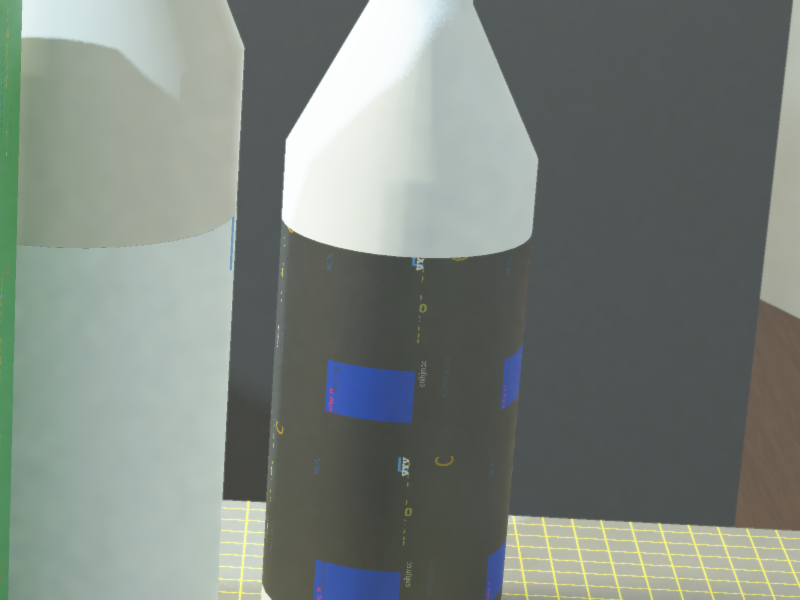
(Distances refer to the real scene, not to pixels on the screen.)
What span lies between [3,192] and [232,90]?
0.240 feet

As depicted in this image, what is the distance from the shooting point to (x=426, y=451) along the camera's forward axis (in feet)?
2.209

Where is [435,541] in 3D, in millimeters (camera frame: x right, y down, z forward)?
(9, 63, 682)

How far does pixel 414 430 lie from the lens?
0.671m

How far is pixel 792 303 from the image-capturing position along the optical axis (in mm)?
4110

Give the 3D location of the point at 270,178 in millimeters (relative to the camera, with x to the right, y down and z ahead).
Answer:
(-55, -52, 1110)

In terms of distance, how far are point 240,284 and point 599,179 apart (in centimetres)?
16.1

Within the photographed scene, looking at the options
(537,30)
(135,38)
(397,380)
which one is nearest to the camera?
(135,38)

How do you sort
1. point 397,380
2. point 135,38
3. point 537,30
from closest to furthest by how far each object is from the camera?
point 135,38 → point 397,380 → point 537,30

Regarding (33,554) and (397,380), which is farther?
(397,380)

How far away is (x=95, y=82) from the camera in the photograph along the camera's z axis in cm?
52.6

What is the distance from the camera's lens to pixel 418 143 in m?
0.653

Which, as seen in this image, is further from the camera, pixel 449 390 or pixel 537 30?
pixel 537 30

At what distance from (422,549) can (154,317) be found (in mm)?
158

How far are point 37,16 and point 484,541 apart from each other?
0.228m

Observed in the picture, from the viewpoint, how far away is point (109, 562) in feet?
1.834

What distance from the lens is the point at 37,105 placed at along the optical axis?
526 millimetres

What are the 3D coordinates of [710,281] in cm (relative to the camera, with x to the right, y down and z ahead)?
(13.5, -0.8, 112.8)

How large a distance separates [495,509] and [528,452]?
0.456 meters

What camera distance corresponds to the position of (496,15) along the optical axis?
109.1 cm

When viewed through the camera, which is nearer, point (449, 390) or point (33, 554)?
point (33, 554)

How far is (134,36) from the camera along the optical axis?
20.86 inches

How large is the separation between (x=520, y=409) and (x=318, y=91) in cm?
48.5
